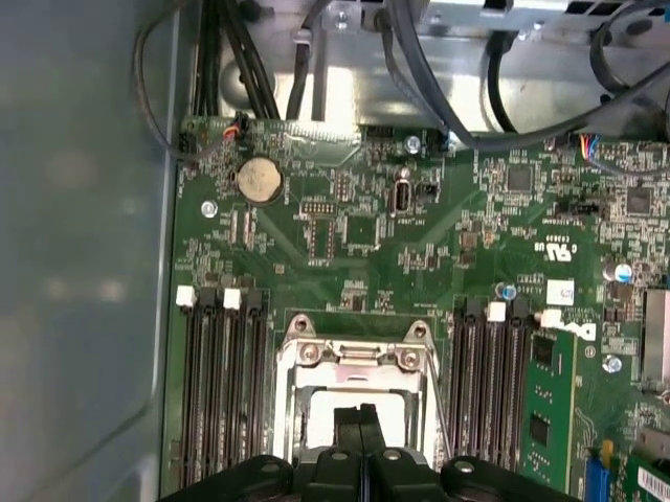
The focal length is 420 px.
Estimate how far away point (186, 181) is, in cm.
19.7
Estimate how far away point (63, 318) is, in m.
0.122
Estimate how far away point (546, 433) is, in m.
0.174
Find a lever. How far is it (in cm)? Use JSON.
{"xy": [439, 404], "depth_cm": 19.3}
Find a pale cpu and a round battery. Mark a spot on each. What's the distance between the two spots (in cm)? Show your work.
Pale cpu: pixel (314, 418), depth ~ 18.7 cm
Round battery: pixel (258, 179), depth ~ 19.0 cm
Offset across the image ~ 11.2 cm
Depth offset = 19.0 - 18.7 = 0.3 cm
Total distance = sqrt(offset across the image**2 + depth offset**2) = sqrt(11.2**2 + 0.3**2) = 11.2 cm
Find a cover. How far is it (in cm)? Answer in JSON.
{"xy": [357, 356], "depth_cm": 19.0}
